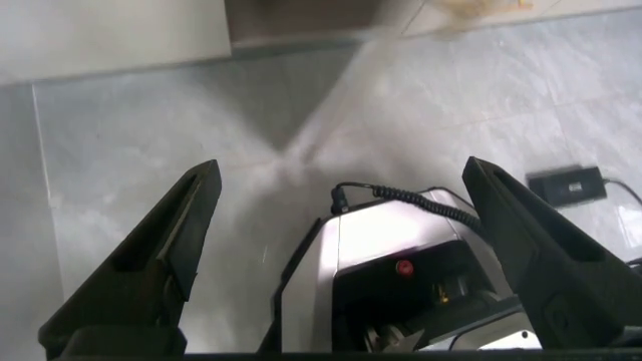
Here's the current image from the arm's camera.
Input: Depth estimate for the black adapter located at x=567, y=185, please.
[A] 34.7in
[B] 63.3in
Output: [A] 34.7in
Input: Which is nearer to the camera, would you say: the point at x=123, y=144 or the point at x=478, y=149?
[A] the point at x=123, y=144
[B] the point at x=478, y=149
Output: [A] the point at x=123, y=144
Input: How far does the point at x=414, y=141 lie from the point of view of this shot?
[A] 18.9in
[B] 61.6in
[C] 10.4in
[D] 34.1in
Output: [D] 34.1in
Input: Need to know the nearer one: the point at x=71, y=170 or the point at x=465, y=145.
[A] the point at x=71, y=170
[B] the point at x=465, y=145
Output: [A] the point at x=71, y=170
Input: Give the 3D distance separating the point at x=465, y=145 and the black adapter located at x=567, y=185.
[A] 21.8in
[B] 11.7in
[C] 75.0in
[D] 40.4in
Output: [B] 11.7in
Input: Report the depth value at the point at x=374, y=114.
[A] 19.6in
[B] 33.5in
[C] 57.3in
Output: [B] 33.5in
